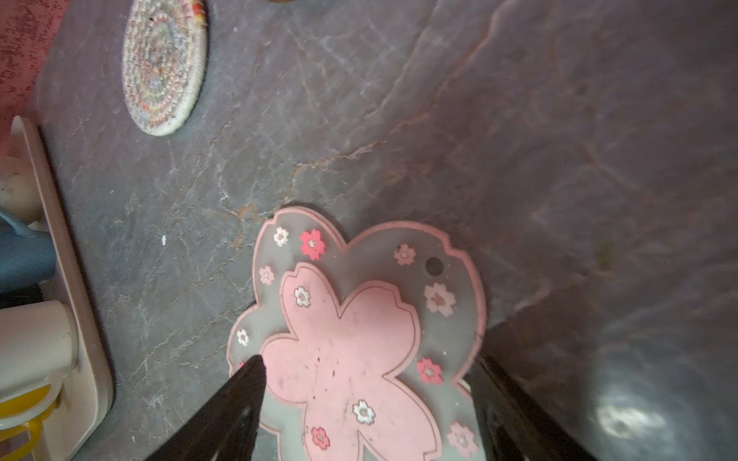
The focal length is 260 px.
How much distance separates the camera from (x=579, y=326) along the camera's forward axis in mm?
81

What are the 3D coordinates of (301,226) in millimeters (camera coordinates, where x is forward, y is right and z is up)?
(133, -32, -1)

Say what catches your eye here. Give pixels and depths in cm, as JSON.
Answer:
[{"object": "pink flower coaster", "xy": [359, 319], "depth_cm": 11.7}]

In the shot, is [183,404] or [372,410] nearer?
[372,410]

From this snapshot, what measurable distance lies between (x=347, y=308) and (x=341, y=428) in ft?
0.181

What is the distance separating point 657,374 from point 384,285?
0.085 meters

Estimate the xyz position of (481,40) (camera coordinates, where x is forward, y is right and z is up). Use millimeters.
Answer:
(92, 42, 61)

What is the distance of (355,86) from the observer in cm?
11.6

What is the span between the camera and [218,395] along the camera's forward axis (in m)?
0.073

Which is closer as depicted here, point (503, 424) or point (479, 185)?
point (503, 424)

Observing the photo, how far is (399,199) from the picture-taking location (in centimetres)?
10.8

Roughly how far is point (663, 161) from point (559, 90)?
33 mm

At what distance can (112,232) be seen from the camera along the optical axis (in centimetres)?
24.0

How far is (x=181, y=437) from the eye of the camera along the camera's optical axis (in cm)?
6.1

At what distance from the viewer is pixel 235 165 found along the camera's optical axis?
156 mm

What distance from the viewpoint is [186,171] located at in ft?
0.592

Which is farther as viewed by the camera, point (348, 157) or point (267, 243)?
point (267, 243)

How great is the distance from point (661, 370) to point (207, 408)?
126mm
